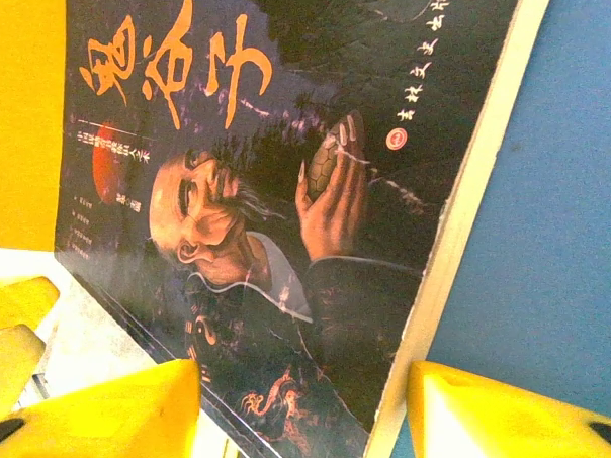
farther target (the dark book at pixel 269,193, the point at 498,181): dark book at pixel 269,193
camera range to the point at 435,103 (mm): 86
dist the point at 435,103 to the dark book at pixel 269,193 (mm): 51
